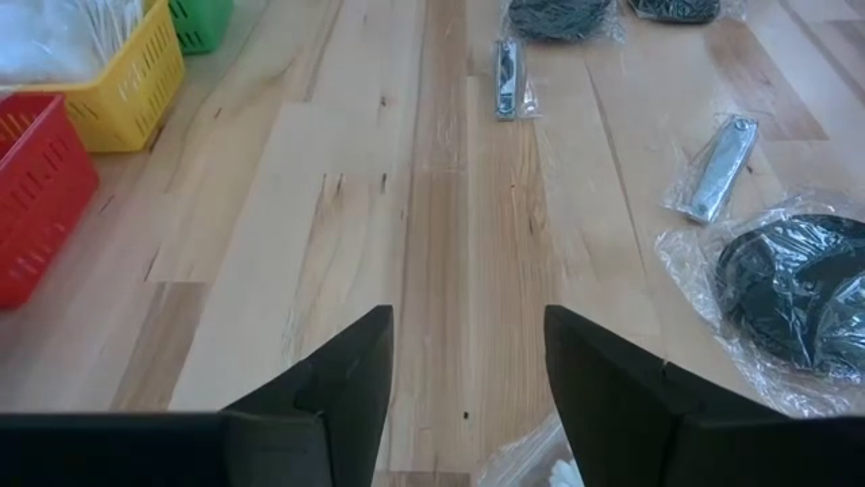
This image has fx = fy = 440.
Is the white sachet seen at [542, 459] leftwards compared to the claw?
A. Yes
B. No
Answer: B
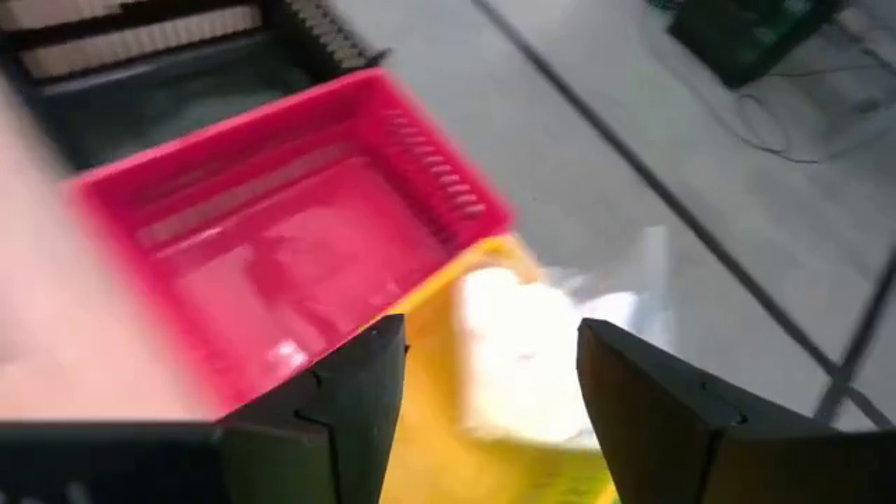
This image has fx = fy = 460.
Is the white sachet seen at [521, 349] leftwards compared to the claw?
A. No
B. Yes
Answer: A
